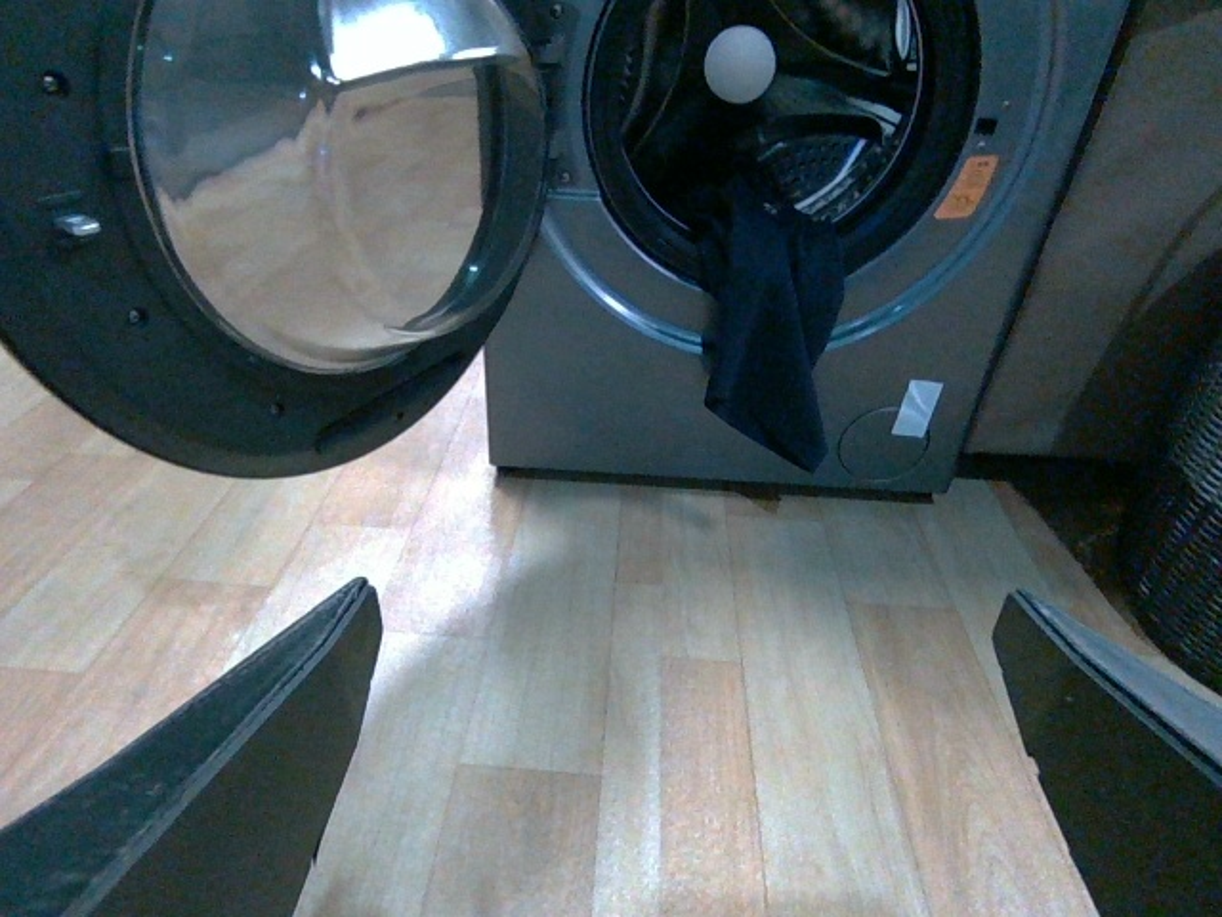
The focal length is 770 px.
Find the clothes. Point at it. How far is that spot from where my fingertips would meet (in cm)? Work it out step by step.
Where the fingertips would meet: pixel (687, 608), depth: about 10.2 cm
Clothes: pixel (768, 325), depth: about 85.7 cm
Ahead = object depth - fingertip depth = 85.7 - 10.2 = 75.5 cm
Right of the fingertips: about 16.8 cm
Down from the fingertips: about -18.0 cm
Distance = sqrt(ahead^2 + right^2 + down^2) = sqrt(75.5^2 + 16.8^2 + (-18.0)^2) = 79.4 cm
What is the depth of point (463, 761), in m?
0.688
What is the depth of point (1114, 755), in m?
0.080
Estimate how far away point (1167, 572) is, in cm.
87.2
